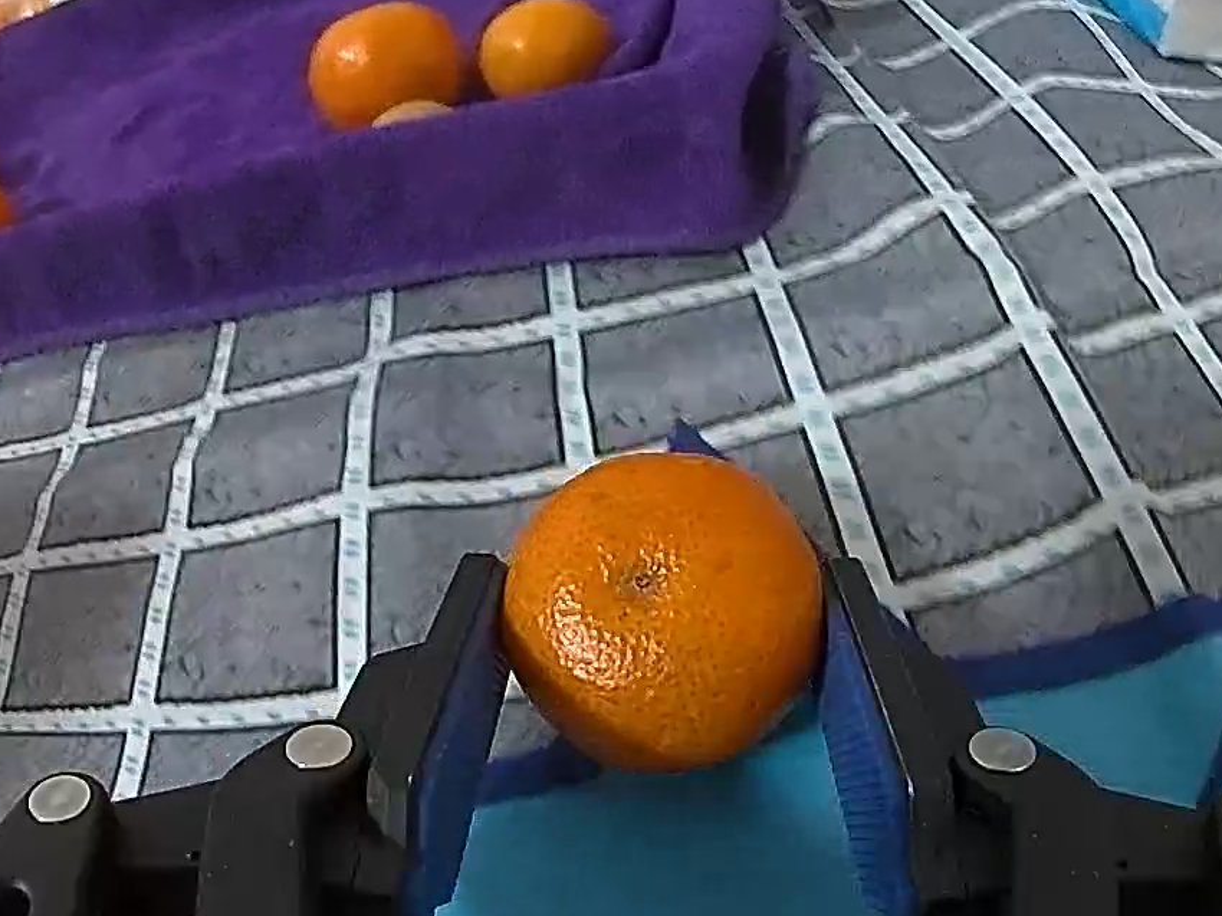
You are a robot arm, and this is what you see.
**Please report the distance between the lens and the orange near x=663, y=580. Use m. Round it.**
0.10

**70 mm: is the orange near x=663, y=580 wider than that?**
No

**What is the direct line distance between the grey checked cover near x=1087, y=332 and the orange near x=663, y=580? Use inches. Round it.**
4

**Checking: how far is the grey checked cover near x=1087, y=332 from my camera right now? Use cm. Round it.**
15

